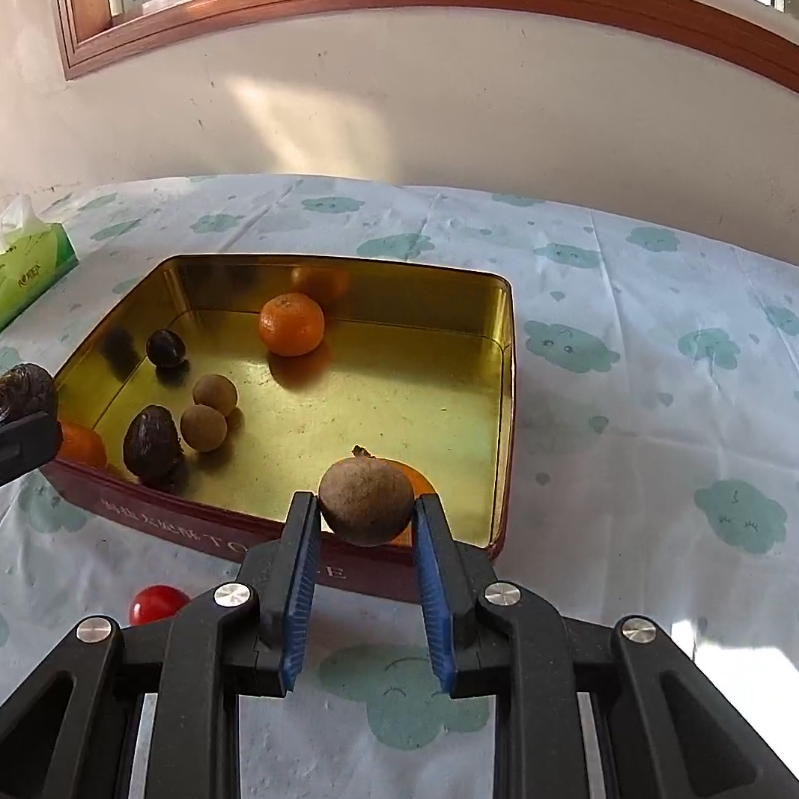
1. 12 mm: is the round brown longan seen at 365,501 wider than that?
yes
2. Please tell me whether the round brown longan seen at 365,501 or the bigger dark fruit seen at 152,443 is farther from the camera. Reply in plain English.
As for the round brown longan seen at 365,501 and the bigger dark fruit seen at 152,443, the farther away is the bigger dark fruit.
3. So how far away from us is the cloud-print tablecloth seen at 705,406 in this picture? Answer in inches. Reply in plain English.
Along the camera's viewing axis, the cloud-print tablecloth seen at 705,406 is 9.2 in out.
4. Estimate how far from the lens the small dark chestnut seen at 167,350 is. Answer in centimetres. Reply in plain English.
The estimated depth of the small dark chestnut seen at 167,350 from the camera is 27.7 cm.
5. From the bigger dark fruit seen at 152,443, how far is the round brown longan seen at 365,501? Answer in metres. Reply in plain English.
The bigger dark fruit seen at 152,443 and the round brown longan seen at 365,501 are 0.146 m apart.
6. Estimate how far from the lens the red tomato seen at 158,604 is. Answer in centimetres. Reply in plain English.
The red tomato seen at 158,604 lies at roughly 15.2 cm from the camera.
